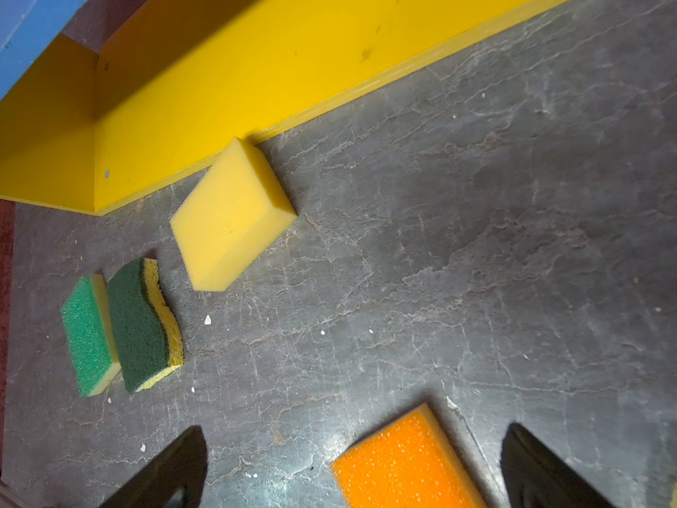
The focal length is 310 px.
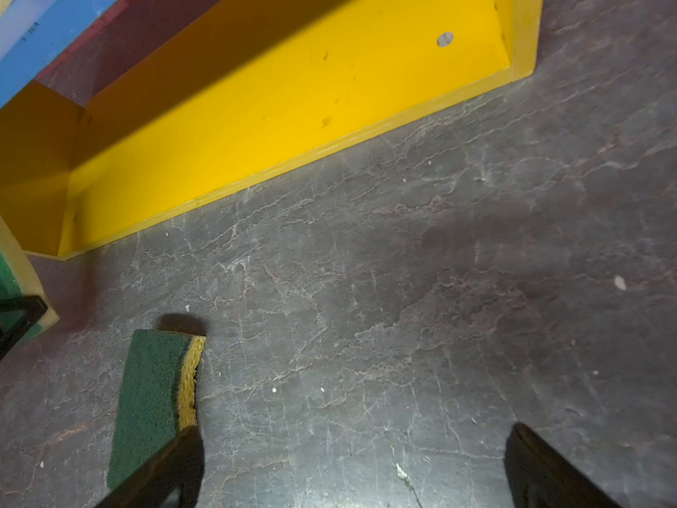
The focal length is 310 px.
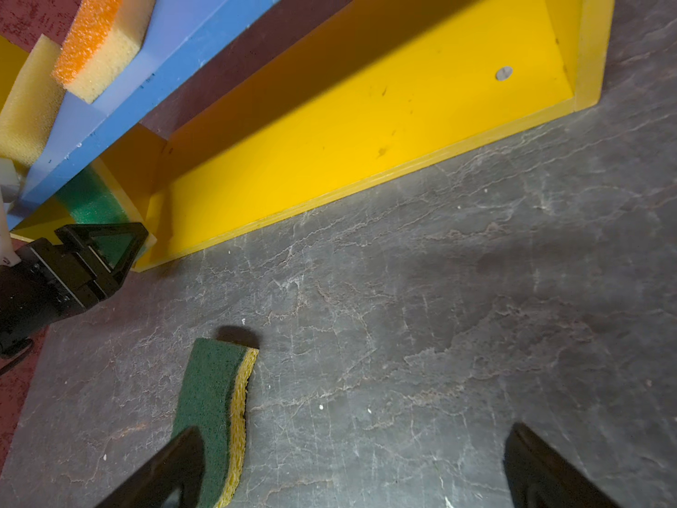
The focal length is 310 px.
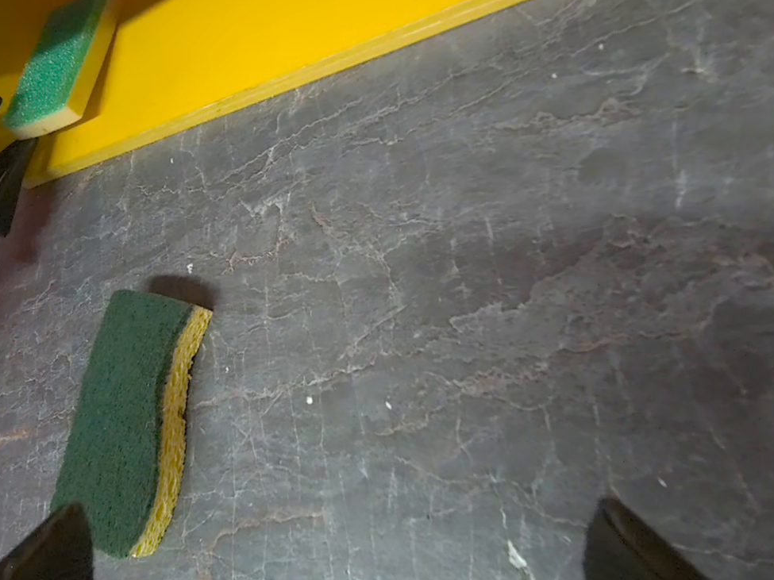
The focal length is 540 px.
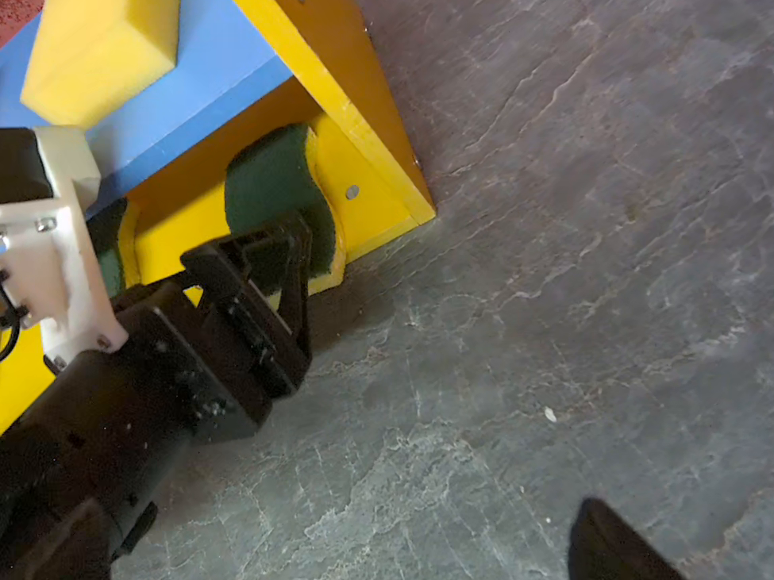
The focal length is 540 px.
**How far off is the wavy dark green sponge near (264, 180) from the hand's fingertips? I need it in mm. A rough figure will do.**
~266mm

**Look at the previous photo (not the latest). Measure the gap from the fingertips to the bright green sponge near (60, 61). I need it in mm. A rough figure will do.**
~423mm

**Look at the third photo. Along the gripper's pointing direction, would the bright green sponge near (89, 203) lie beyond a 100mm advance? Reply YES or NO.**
YES

